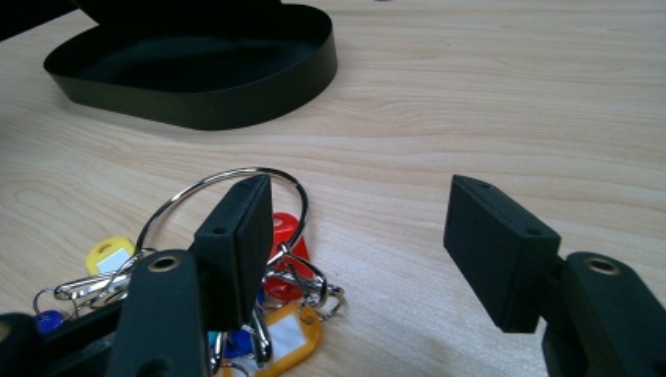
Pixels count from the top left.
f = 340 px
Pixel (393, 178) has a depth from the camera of 18 cm.
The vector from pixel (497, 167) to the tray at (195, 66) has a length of 28 cm.
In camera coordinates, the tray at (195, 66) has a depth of 32 cm.
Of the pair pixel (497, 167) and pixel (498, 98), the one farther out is pixel (498, 98).
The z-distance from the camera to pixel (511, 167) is 18 cm.
